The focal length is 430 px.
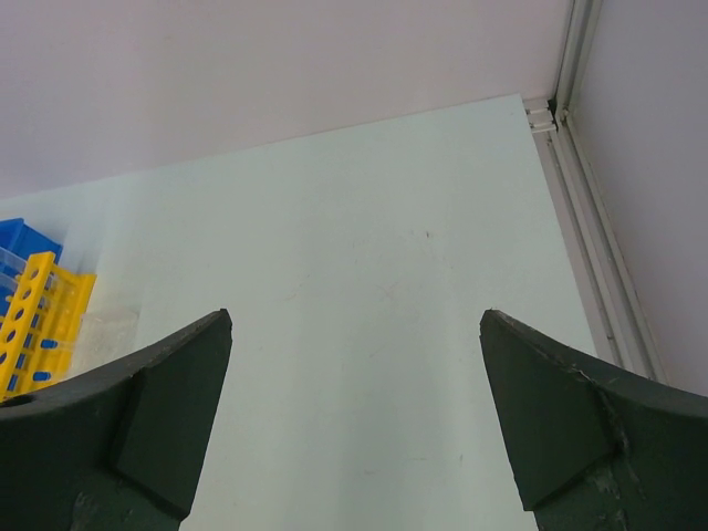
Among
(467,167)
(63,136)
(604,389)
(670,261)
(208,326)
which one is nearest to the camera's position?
(604,389)

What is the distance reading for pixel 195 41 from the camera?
591 mm

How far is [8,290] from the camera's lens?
65.1cm

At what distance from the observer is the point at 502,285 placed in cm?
54.7

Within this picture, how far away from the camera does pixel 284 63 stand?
626mm

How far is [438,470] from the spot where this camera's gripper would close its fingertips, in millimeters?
390

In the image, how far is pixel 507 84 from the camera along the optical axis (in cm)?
67.0

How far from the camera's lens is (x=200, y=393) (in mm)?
120

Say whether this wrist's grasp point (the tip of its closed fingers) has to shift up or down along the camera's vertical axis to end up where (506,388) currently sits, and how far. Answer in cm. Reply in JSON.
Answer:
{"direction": "down", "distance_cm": 1.8}

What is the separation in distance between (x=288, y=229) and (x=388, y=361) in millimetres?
265

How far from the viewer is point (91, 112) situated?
0.692 m

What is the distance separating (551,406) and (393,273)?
19.62 inches

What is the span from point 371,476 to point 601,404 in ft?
1.508

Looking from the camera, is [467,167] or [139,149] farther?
[139,149]

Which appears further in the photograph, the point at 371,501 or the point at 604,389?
the point at 371,501

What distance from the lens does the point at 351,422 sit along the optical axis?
516 mm

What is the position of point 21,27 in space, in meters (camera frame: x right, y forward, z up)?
(-0.447, 0.568, 0.320)

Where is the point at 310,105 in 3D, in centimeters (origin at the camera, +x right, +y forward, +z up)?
(-7.9, 69.5, 26.2)

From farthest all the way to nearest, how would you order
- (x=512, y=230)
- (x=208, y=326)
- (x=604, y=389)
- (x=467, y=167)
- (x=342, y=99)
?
(x=342, y=99), (x=467, y=167), (x=512, y=230), (x=208, y=326), (x=604, y=389)

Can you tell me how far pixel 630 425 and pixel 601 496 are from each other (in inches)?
0.73

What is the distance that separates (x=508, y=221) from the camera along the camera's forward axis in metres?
0.587

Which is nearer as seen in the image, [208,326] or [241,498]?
[208,326]

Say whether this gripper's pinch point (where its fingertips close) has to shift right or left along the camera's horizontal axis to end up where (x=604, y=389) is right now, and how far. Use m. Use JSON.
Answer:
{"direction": "right", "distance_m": 0.046}

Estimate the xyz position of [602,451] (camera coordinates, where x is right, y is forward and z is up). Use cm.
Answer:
(4.3, 7.5, -3.2)

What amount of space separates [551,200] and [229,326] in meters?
0.546

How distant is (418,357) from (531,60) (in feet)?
1.532

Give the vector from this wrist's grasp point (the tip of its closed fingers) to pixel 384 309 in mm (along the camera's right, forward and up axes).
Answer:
(35, 422, -37)
